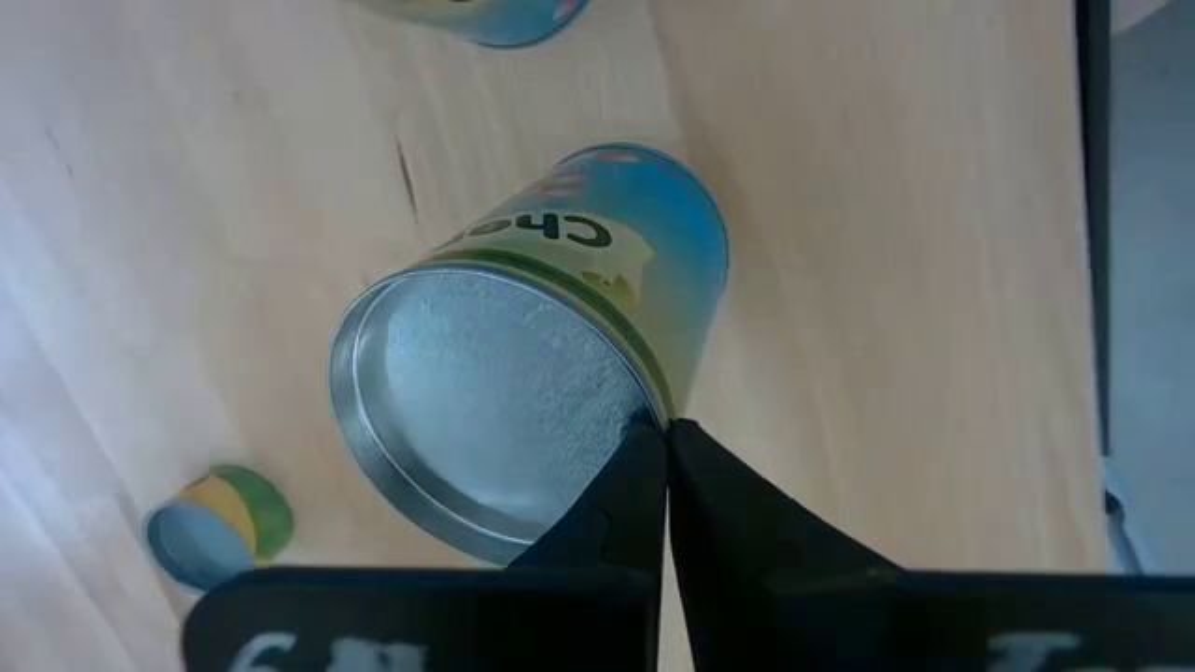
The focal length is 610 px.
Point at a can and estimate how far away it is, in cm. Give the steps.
Location: (221, 529)
Edges: (162, 570), (276, 489)
Size in pixels = sqrt((276 - 162)^2 + (570 - 489)^2) = 140 px
Real size ≈ 7.3 cm
Depth = focal length * real size / size in pixels = 610 * 7.3 / 140 = 31.8 cm
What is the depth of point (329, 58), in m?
0.247
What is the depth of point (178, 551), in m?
0.323
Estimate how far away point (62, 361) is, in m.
0.326
